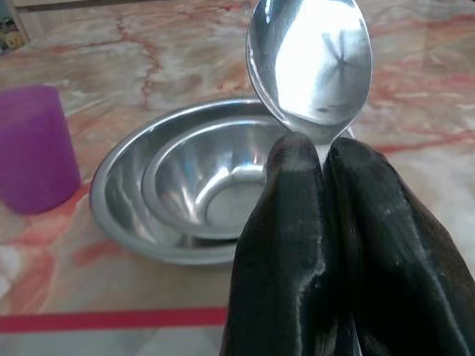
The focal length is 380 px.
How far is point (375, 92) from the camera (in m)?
0.405
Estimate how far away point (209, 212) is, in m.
0.256
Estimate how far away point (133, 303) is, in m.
0.206
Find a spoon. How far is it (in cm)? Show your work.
Position in the image: (307, 43)
Edges: (259, 0), (362, 106)
Span in the image = √((362 - 259)² + (106 - 0)²) = 148 px
Physical span ≈ 4.6 cm
Depth = focal length × physical span / span in the image = 380 × 4.6 / 148 = 11.8 cm
